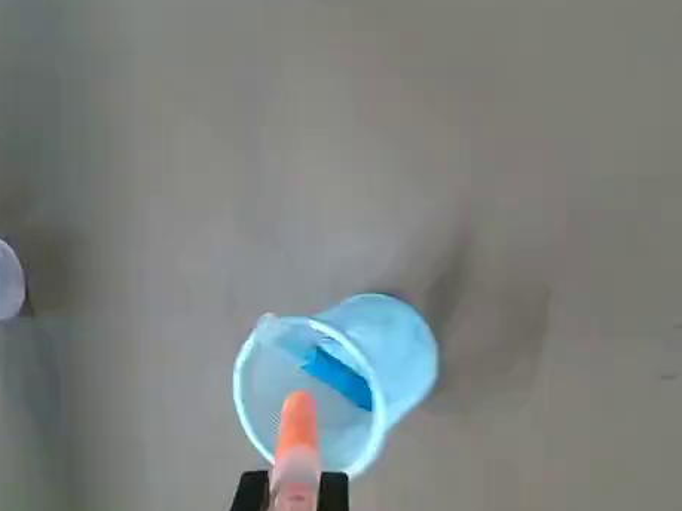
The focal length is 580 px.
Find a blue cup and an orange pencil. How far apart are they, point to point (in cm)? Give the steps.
Blue cup: pixel (366, 345), depth: about 29.4 cm
Orange pencil: pixel (293, 450), depth: about 16.8 cm
Difference across the image: about 3.5 cm
Depth difference = 29.4 - 16.8 = 12.6 cm
Straight-line distance = sqrt(difference across the image^2 + depth difference^2) = sqrt(3.5^2 + 12.6^2) = 13.1 cm
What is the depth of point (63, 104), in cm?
47.2
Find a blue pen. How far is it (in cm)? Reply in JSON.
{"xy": [332, 370], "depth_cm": 32.1}
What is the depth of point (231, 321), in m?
0.431
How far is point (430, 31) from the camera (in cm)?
33.2
